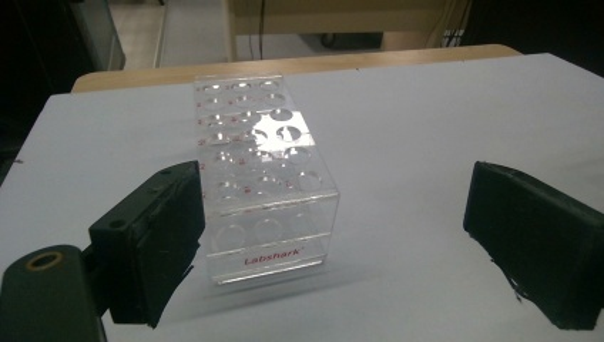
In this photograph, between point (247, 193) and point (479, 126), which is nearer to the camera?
point (247, 193)

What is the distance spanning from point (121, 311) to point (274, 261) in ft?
0.486

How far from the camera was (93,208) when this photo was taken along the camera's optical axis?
0.246m

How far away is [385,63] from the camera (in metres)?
0.541

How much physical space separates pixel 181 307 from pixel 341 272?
0.351 feet

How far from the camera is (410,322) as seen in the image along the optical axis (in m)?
0.196

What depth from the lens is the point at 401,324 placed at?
0.640ft

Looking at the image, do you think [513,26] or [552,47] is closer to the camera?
[552,47]

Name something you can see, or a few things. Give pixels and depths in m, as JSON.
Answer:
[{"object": "rack", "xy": [259, 177], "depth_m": 0.185}]

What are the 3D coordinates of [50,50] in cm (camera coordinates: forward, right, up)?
(107.2, -87.7, 42.1)

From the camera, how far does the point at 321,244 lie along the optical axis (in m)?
0.208

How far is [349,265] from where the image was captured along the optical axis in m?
0.223

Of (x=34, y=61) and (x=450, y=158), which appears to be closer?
(x=450, y=158)

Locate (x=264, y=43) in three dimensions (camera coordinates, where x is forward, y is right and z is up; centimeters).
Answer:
(229.6, -27.8, 95.0)

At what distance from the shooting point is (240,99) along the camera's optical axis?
0.820 ft

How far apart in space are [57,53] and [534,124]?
141.6cm

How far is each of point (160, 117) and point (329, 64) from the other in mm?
297

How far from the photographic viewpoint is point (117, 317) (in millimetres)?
64
